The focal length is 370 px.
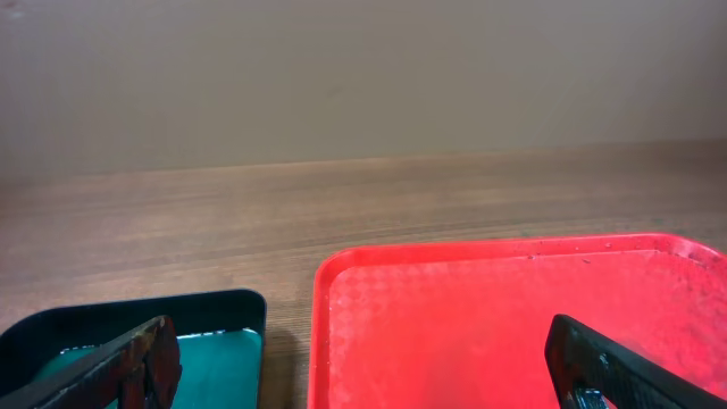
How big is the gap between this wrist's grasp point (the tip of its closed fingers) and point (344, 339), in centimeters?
22.1

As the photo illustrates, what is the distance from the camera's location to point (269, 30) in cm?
51.2

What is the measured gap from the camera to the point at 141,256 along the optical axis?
403 millimetres

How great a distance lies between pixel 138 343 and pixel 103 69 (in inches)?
22.75

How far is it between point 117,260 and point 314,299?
239mm

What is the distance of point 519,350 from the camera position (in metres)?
0.292

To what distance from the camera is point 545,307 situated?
33.1 cm

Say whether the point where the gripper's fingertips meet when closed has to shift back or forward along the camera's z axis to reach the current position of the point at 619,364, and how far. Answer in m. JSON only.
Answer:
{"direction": "back", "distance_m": 0.026}

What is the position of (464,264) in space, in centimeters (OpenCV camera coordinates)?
(10.3, 6.0, 38.2)

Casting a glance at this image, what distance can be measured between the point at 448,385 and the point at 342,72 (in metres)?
0.449

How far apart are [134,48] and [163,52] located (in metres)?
0.036

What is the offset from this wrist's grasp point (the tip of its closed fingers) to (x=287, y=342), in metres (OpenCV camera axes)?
(-0.062, 0.079, 0.207)

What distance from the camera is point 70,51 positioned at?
19.44 inches

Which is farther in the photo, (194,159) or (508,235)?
(194,159)

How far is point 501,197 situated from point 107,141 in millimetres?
593

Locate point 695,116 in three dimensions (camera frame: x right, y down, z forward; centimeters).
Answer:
(61.2, -16.5, 67.4)

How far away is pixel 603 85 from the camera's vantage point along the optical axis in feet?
2.029

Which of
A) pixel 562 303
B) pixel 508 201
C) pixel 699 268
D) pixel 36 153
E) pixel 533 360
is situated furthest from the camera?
pixel 36 153

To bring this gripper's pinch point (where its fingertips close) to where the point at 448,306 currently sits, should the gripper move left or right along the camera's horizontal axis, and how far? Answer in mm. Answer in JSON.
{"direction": "right", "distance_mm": 77}

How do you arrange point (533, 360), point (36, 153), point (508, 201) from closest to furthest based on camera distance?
point (533, 360), point (508, 201), point (36, 153)

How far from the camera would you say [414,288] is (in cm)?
35.3

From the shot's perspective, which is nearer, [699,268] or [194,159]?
[699,268]

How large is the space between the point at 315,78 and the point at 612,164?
50.1 centimetres

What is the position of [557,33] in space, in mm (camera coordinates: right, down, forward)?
(298, -266, 564)

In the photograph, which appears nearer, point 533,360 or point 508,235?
point 533,360

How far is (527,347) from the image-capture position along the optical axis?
29.6cm

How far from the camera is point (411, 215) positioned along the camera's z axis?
47.0 centimetres
